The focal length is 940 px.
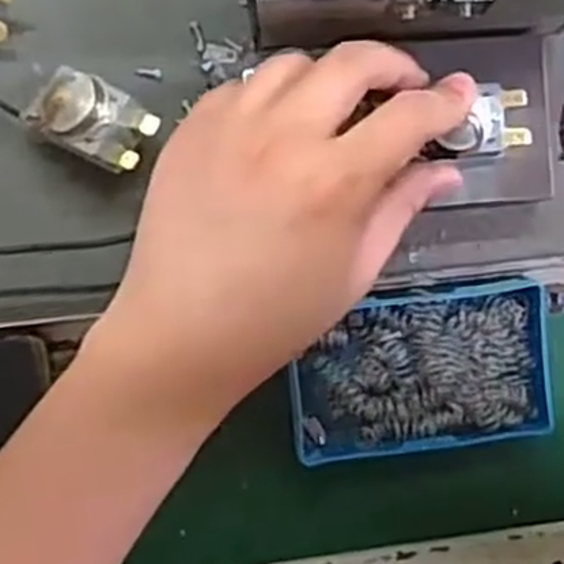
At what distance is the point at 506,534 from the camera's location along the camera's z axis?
1.408 ft

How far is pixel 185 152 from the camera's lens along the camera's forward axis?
0.333 meters

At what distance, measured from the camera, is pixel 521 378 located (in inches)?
16.28

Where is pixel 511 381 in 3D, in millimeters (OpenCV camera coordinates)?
(103, 45, 413)

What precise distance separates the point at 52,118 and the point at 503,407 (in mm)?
221

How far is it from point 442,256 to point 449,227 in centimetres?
1.3

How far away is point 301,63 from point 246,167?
0.047m

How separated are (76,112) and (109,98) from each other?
0.042 ft

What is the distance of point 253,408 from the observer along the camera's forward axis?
436 millimetres

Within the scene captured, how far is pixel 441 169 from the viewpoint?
359mm

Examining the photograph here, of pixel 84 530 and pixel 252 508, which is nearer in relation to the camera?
pixel 84 530

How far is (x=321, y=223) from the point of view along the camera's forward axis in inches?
12.28

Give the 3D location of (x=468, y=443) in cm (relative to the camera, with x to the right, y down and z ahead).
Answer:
(8.3, 7.3, 41.3)

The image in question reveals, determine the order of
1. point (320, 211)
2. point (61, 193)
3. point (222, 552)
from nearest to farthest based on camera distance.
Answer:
point (320, 211), point (61, 193), point (222, 552)

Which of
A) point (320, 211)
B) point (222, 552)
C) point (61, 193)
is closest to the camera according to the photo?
point (320, 211)

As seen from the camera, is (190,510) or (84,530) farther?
(190,510)

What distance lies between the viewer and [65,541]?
326 mm

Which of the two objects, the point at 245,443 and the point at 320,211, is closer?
the point at 320,211

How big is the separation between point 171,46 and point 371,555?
0.794ft

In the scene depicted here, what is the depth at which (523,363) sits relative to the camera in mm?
412

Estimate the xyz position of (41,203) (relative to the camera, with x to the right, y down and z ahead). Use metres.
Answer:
(-0.096, -0.031, 0.395)

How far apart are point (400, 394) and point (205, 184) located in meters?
0.143

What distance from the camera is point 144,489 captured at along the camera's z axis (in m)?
0.330
